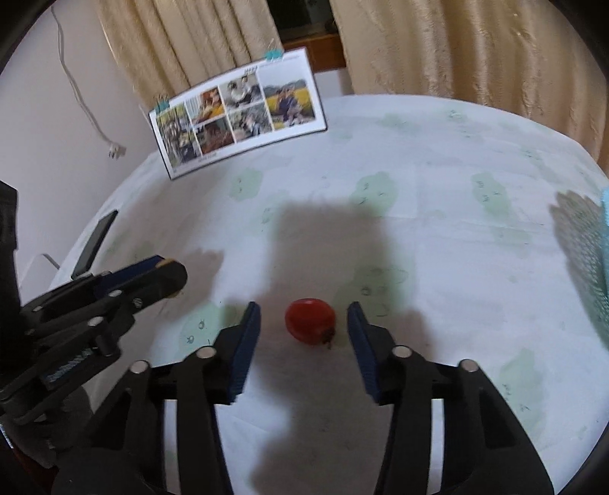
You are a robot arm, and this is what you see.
Query: distance from camera to pixel (332,436) in cm?
Result: From where the picture was taken, pixel (332,436) is about 9.4 cm away.
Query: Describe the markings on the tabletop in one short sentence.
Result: It has scattered pale green blotches, some with what look like little faces.
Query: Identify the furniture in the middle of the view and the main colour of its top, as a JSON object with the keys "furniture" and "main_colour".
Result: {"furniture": "table", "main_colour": "white"}
Query: which is nearer, pixel (243,234) or the red tomato @ (310,321)
Result: Between pixel (243,234) and the red tomato @ (310,321), the lens is nearest to the red tomato @ (310,321).
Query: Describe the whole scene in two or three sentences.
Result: Black gripper fingers reach over a white table with a faint green pattern, with a small round red item that looks like a tomato between them. A panel of several photos stands at the back of the table, and a dark, slim object lies near the left edge. Behind the table are beige curtains and a pale wall with a hanging cord.
Query: How far does the red tomato @ (310,321) sit from pixel (131,304) in cm?
Result: The real-world distance between pixel (131,304) and the red tomato @ (310,321) is approximately 9.4 cm.
